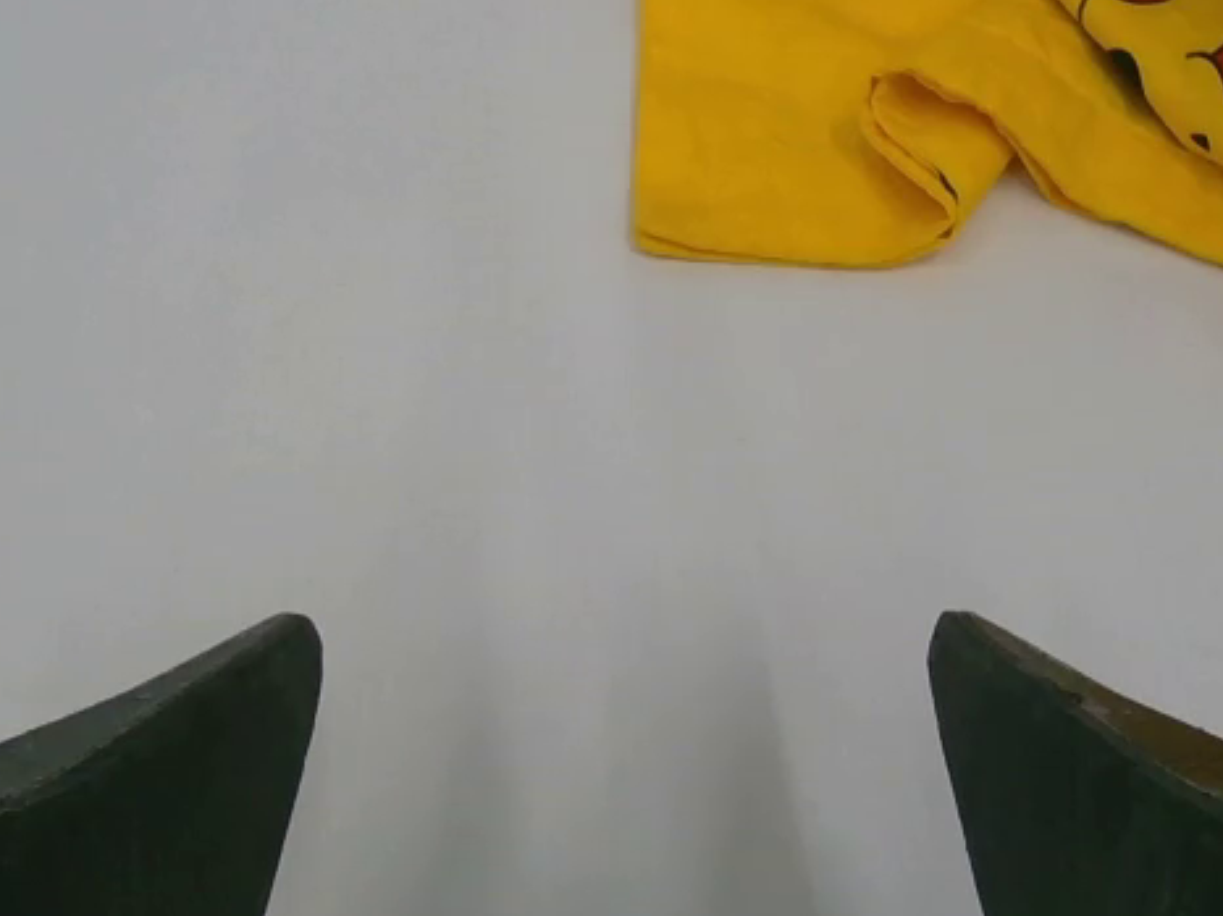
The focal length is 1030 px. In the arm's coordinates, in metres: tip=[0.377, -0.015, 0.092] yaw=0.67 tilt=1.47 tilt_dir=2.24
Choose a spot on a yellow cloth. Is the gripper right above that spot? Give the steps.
Yellow cloth: pixel (851, 48)
Spot straight below the gripper: (615, 807)
Error right in the image ≈ 0.071 m
Error up in the image ≈ 0.246 m
Image right, in the arm's axes = (cos(yaw), sin(yaw)) = (cos(0.67), sin(0.67)) = (0.784, 0.621)
Image up, in the arm's axes = (-sin(yaw), cos(yaw)) = (-0.621, 0.784)
Move = error right · image right + error up · image up = 0.071 · (0.784, 0.621) + 0.246 · (-0.621, 0.784) = (-0.097, 0.237) m
Goal = tip + move = (0.377, -0.015) + (-0.097, 0.237) = (0.280, 0.222) m
Length of the move = √((-0.097)² + 0.237²) = 0.256 m
Lined up (within 0.02 m)? 0.256 ≥ 0.02, so no
